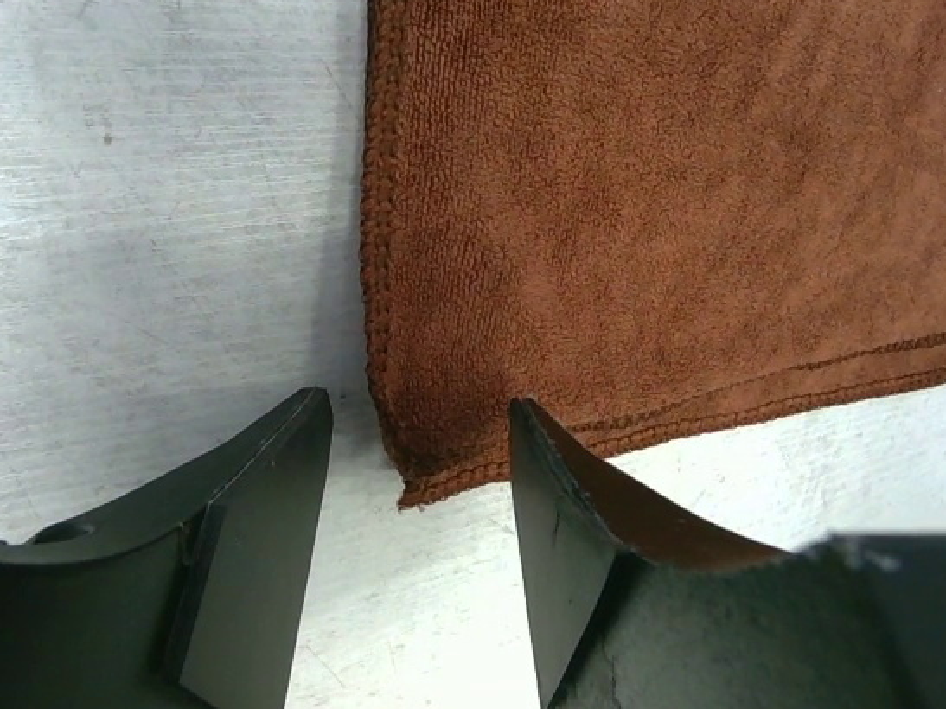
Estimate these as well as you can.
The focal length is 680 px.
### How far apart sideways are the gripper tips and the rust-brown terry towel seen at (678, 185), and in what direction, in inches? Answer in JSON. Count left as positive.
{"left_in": -2.5}

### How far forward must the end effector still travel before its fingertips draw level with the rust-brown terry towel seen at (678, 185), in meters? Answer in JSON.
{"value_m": 0.053}

